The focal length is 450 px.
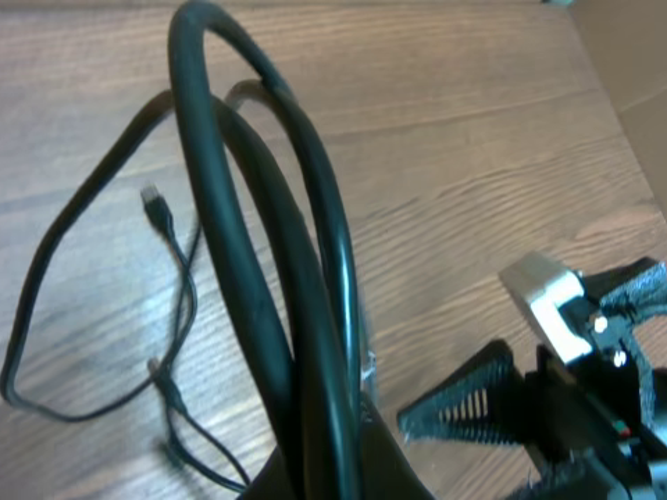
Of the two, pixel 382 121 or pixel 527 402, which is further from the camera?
pixel 382 121

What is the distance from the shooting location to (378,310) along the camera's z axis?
0.462 metres

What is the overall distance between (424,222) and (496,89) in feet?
0.886

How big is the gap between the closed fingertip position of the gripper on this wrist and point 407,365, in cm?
38.2

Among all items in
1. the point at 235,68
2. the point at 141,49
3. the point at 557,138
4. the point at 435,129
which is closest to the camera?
the point at 141,49

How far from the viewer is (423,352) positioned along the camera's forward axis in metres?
0.472

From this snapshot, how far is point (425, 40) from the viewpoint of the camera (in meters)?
0.604

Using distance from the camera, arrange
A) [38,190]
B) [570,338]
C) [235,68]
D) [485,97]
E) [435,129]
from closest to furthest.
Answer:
[570,338]
[38,190]
[235,68]
[435,129]
[485,97]

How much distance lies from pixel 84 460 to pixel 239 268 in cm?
33.8

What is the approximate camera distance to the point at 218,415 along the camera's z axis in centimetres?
37.0

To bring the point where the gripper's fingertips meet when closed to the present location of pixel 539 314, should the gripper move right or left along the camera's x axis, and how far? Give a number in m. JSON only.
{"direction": "right", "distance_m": 0.088}

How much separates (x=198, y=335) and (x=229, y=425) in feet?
0.258

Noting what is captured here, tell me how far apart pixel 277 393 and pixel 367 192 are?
0.441 metres

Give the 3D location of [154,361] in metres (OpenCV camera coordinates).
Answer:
(-0.141, 0.089, 0.360)

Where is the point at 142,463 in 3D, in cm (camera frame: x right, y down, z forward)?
(-14.2, 15.9, 33.8)

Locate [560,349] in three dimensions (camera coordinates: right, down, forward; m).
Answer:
(0.099, 0.043, 0.193)

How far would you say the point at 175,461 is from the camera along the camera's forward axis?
1.141 feet

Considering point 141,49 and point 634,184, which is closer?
point 141,49

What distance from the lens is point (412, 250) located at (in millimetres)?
501

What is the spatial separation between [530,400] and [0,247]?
0.378 metres

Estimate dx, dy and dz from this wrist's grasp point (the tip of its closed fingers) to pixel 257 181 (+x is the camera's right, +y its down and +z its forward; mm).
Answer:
(-14, -46, -17)

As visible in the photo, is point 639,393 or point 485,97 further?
point 485,97

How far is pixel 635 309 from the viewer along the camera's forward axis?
18.7 cm

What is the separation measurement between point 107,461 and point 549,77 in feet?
2.533

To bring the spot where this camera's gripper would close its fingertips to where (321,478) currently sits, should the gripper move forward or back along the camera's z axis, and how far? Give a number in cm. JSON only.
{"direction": "back", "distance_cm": 3.4}

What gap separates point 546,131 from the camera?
0.671m

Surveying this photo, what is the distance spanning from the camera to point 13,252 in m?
0.338
